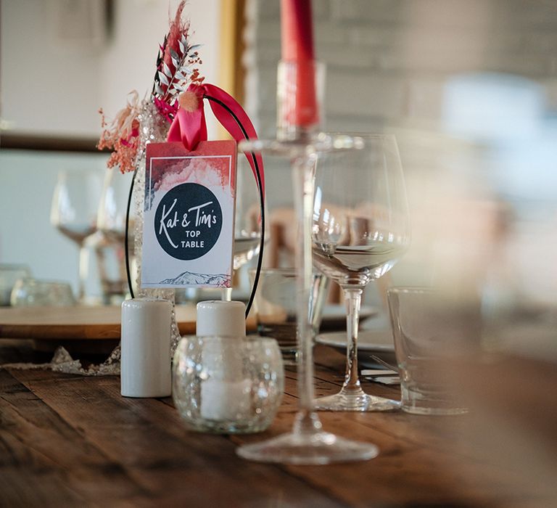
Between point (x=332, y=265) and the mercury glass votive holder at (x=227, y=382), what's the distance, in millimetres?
They're about 176 millimetres apart.

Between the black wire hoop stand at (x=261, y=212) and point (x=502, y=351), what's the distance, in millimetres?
They're about 441 millimetres apart.

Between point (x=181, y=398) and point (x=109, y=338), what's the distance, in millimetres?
They're about 413 millimetres apart.

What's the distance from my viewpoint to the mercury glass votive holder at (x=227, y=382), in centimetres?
It's roughly 91.3 centimetres from the lens.

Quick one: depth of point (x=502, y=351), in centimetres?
Its depth is about 79.4 centimetres.

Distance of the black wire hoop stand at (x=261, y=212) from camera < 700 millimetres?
No.

